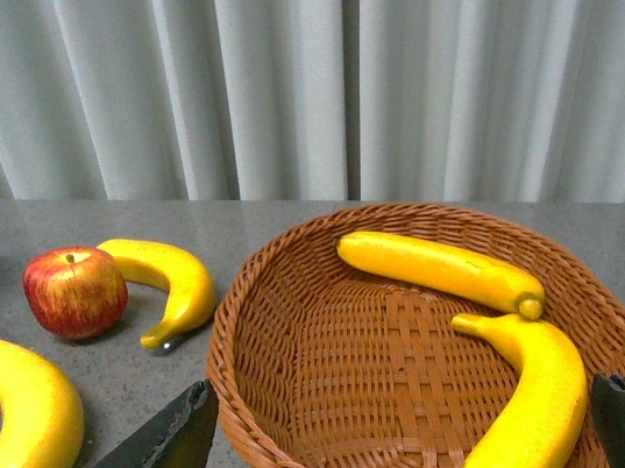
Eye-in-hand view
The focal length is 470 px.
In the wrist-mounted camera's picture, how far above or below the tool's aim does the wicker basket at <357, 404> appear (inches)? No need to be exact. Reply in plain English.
Roughly 6 in down.
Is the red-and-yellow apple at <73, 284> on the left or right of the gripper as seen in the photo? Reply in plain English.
Left for the red-and-yellow apple at <73, 284>.
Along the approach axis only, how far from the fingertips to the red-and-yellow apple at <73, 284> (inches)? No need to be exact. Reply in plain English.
Around 9 in forward.
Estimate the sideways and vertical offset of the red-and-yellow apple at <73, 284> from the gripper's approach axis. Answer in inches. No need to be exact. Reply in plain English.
You'd move 9 in left and 4 in down.
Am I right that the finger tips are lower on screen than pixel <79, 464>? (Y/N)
N.
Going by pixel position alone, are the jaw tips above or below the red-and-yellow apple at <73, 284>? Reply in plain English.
In the photo, the jaw tips are below the red-and-yellow apple at <73, 284>.
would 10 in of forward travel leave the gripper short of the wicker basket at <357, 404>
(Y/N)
N
